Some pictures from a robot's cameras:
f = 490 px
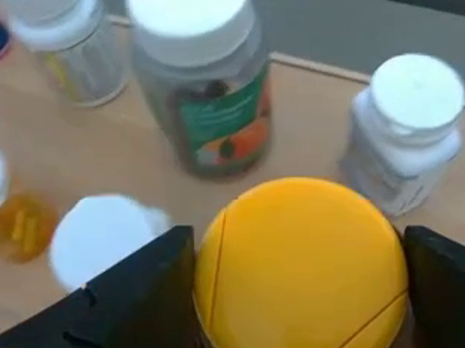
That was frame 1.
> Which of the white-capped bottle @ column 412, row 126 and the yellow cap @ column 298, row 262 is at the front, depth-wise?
the yellow cap
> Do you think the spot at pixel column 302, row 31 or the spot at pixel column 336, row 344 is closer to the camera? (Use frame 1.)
the spot at pixel column 336, row 344
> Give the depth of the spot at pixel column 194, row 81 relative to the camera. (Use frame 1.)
20.6 cm
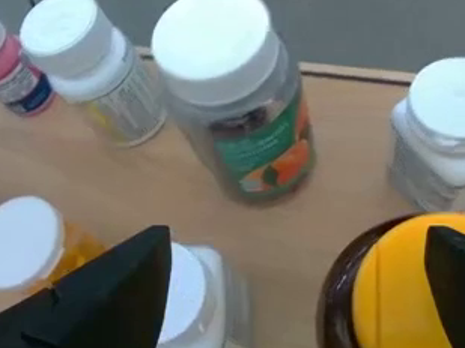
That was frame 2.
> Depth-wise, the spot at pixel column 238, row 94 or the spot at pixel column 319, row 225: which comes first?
the spot at pixel column 238, row 94
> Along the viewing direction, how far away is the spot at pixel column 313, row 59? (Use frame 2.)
140.7 cm
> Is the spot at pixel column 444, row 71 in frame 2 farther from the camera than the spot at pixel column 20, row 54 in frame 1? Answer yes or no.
no
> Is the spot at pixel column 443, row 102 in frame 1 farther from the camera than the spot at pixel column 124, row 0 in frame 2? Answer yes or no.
no
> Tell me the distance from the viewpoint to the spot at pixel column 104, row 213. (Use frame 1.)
19.1 cm
